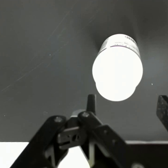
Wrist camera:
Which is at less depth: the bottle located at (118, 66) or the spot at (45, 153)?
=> the spot at (45, 153)
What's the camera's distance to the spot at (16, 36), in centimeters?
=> 27.4 cm
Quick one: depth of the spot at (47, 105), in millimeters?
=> 328 mm
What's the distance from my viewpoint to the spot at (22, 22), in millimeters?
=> 261 mm
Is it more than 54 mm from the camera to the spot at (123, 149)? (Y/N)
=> Y
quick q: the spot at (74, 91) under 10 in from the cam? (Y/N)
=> N
